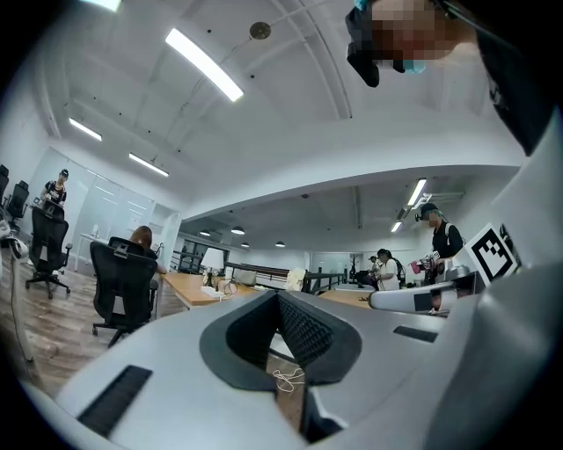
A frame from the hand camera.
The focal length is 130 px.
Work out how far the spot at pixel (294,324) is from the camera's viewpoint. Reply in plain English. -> From the lens, the spot at pixel (294,324) is about 0.07 metres away.
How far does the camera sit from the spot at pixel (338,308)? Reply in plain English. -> The photo places the spot at pixel (338,308) at a depth of 0.06 metres.
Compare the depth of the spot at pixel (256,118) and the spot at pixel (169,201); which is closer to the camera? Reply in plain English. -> Of the spot at pixel (256,118) and the spot at pixel (169,201), the lower depth value goes to the spot at pixel (256,118).
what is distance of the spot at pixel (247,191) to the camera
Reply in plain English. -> The spot at pixel (247,191) is at a depth of 2.49 metres.
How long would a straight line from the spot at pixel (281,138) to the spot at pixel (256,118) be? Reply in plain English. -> As the crow flies, the spot at pixel (281,138) to the spot at pixel (256,118) is 0.66 metres.
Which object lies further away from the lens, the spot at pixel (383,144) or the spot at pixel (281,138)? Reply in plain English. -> Seen from the camera, of the spot at pixel (383,144) and the spot at pixel (281,138) the further one is the spot at pixel (281,138).
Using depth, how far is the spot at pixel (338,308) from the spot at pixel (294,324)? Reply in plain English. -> The real-world distance between the spot at pixel (338,308) and the spot at pixel (294,324) is approximately 0.03 metres.
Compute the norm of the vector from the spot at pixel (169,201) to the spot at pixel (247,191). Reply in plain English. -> Straight-line distance, the spot at pixel (169,201) to the spot at pixel (247,191): 3.29 metres.
